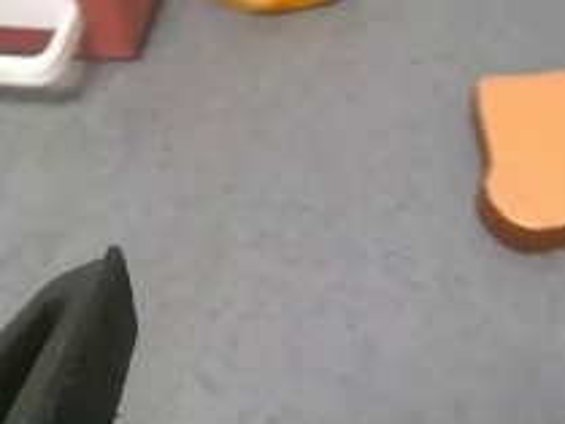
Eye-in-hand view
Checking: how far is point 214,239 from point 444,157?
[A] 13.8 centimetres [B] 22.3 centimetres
[A]
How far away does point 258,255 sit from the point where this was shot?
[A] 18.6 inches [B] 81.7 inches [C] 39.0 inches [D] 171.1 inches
[A]
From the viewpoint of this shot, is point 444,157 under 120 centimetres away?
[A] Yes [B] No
[A]
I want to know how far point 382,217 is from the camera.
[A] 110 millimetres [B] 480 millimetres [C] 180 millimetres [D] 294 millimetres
[B]
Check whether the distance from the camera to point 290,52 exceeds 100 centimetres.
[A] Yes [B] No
[B]
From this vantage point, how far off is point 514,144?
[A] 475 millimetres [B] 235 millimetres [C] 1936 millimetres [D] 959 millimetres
[A]
